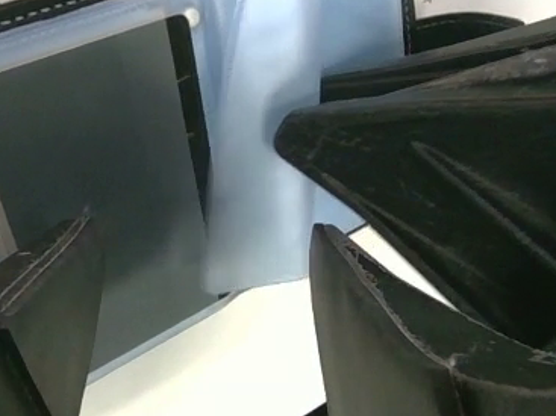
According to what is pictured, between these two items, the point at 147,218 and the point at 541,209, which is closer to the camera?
the point at 541,209

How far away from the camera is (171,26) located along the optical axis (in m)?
0.15

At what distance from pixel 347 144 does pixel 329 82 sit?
0.04 metres

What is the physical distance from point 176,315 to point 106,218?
41 millimetres

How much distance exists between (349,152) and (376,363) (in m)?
0.08

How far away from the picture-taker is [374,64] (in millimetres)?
197

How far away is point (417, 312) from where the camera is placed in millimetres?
93

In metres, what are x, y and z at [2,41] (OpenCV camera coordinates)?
(-0.058, -0.035, 0.132)

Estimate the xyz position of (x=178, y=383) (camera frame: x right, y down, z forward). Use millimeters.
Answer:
(-32, 55, 210)

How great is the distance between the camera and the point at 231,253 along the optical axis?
19.0cm

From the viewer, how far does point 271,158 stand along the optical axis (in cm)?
18.5

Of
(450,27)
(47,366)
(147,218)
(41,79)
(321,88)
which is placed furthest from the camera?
(450,27)

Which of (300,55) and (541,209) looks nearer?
(541,209)

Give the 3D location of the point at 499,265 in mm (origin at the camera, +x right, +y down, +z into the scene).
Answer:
(51, 13, 158)

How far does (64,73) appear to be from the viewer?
14.0 centimetres

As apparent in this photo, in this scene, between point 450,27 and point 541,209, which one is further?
point 450,27

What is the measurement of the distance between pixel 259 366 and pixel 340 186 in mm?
90

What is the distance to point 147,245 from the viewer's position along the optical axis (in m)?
0.17

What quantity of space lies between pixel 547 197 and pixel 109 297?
0.352ft

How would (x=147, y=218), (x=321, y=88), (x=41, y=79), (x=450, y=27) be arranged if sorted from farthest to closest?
(x=450, y=27), (x=321, y=88), (x=147, y=218), (x=41, y=79)

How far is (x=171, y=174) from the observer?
0.551ft

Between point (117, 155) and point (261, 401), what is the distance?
0.12 metres

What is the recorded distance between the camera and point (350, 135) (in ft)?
0.52
